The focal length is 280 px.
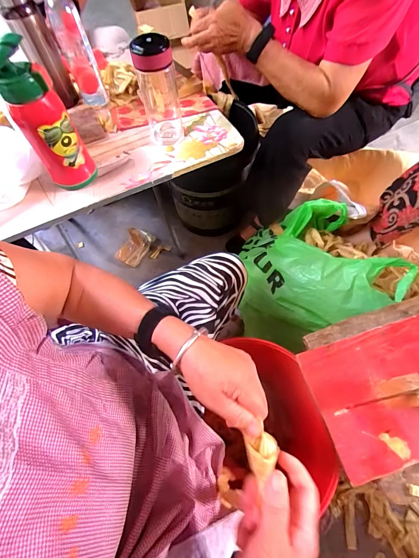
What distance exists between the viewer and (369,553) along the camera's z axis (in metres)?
0.653

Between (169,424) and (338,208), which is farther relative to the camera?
(338,208)

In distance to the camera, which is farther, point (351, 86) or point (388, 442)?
point (351, 86)

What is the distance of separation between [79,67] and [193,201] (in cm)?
48.4

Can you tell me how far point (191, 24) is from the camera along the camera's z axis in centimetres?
62.3

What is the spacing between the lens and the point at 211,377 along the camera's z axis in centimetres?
29.4

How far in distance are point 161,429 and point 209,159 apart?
48.2 centimetres

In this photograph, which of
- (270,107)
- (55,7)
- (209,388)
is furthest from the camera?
(270,107)

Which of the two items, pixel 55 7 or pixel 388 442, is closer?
pixel 388 442

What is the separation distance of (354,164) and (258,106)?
61.4cm

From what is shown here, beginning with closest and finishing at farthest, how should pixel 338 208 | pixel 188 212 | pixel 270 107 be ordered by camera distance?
pixel 338 208
pixel 188 212
pixel 270 107

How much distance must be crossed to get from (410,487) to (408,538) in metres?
0.494

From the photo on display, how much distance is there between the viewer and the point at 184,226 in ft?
3.657

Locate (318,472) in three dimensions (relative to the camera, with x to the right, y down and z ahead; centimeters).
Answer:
(16.8, 29.5, 43.7)

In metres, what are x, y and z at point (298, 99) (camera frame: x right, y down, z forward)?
(0.203, -0.408, 0.608)

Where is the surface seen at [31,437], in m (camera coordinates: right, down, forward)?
(-0.139, 0.123, 0.223)

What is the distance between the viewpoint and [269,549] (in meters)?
0.258

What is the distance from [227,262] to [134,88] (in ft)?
1.809

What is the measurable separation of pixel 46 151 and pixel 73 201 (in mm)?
108

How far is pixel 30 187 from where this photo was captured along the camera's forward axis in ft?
1.854

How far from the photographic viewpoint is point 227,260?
498 mm

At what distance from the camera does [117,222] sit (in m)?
1.160

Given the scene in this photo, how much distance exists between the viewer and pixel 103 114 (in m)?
0.671
